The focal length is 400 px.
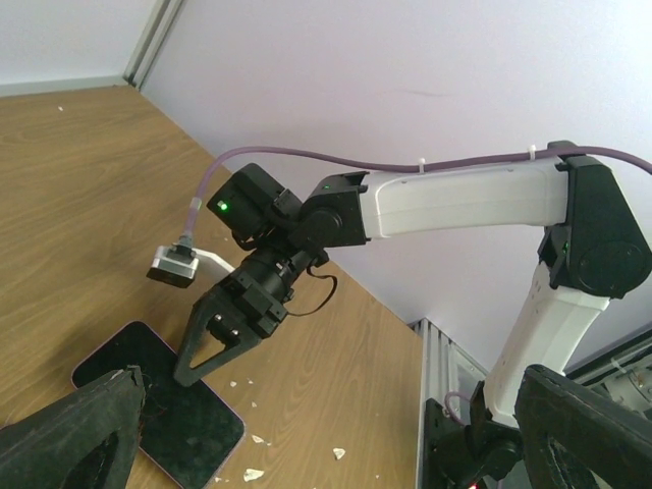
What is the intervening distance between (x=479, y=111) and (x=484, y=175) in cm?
33.8

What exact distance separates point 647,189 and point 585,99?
6.90 inches

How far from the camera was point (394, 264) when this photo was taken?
78.0cm

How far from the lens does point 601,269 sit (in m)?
0.336

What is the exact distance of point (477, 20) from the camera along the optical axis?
0.577 metres

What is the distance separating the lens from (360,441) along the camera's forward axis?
0.492 m

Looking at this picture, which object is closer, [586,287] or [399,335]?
[586,287]

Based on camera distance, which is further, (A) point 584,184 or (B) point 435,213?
(B) point 435,213

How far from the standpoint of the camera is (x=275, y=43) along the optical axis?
0.655 meters

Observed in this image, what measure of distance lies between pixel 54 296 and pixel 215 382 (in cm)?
17.3

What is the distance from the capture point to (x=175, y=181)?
58.9 centimetres

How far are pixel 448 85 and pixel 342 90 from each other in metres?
0.169

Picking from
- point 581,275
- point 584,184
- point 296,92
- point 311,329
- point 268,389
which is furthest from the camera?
point 296,92

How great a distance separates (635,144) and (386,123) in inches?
14.76

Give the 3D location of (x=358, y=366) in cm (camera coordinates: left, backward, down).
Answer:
(-4.9, -58.6, 17.2)

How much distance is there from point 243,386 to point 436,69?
534mm

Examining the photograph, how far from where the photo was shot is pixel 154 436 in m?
0.321

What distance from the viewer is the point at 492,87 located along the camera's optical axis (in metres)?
0.609

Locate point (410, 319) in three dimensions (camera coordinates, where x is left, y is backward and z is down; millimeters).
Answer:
(-177, -829, 146)

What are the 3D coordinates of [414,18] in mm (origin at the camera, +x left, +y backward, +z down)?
(-134, -595, -345)

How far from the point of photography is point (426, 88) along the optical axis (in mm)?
632

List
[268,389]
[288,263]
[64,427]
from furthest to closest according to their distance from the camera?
[268,389] > [288,263] > [64,427]

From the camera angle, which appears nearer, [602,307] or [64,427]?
[64,427]
